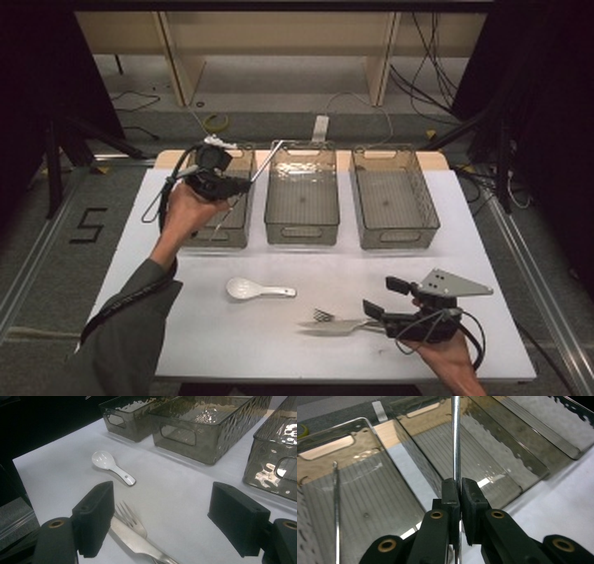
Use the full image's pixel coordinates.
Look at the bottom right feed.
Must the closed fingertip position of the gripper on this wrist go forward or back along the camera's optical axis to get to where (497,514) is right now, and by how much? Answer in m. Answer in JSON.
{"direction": "back", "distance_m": 0.055}

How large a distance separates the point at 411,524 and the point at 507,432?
229 millimetres

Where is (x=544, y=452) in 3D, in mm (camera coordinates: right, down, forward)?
(184, -52, 280)

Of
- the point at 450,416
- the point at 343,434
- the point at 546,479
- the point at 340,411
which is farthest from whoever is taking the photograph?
the point at 340,411

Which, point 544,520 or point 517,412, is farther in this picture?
point 517,412

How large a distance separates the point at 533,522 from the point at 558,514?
0.187 feet

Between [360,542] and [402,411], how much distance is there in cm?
24.9

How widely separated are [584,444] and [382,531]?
46.4cm

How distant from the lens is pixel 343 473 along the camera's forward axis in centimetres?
28.4

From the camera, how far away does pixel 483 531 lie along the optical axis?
0.212 feet

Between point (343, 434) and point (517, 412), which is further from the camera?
point (517, 412)

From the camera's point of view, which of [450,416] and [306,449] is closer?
[306,449]

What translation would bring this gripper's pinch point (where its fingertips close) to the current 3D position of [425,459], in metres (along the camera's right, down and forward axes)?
(-0.041, -0.039, 0.119)

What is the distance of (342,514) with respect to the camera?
0.816 ft

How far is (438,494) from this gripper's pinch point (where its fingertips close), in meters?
0.152

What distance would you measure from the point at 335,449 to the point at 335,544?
160mm

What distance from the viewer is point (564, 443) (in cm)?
36.9

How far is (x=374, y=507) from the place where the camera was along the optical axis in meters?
0.259

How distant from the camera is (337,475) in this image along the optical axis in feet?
0.921

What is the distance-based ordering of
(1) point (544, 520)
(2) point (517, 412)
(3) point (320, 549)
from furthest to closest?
(2) point (517, 412) > (1) point (544, 520) > (3) point (320, 549)

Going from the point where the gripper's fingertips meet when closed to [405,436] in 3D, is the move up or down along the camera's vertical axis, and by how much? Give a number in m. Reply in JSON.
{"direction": "up", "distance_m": 0.084}

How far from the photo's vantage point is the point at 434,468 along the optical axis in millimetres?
218

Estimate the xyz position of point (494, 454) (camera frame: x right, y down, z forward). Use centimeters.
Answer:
(10.4, -5.4, 32.1)

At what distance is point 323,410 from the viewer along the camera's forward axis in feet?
4.288

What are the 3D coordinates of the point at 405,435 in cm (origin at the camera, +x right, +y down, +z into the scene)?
(-6.8, -7.7, 26.0)

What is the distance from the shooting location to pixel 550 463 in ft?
0.927

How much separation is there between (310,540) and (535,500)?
37.7 centimetres
